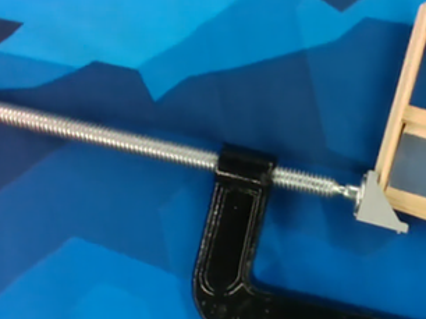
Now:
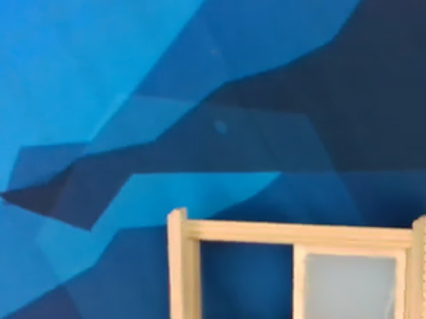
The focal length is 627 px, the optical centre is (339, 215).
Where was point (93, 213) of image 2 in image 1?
[349, 0]
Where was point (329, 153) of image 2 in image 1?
out of view
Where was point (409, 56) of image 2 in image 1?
out of view
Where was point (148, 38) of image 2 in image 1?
out of view
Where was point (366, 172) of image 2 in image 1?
out of view
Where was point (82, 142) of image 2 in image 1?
out of view
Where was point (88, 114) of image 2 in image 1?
out of view
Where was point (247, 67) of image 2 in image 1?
out of view
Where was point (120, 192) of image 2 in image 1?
out of view
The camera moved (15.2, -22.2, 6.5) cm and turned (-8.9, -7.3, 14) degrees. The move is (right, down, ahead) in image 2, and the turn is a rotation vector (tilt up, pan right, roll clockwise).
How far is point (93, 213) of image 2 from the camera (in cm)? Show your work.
Match in image 1: (349, 0)
Lens distortion: small
Without the rotation = (349, 0) rotated by (8.9, 7.3, -14) degrees = (363, -122)
Shift in y = -122 - 213 = -335 px
Pixels from centre = -122 - 215 = -337 px
Depth = (focal length × move down - pixels from centre × move ahead) / shift = (627 × (-22.2) - (-337) × 6.5) / (-335) = (-13919.4 - (-2190.5)) / (-335) = -11728.9 / (-335) = 35.0 cm
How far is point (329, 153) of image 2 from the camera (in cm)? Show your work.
Match in image 1: out of view, so can't triangulate
Estimated depth ≈ 33.0 cm
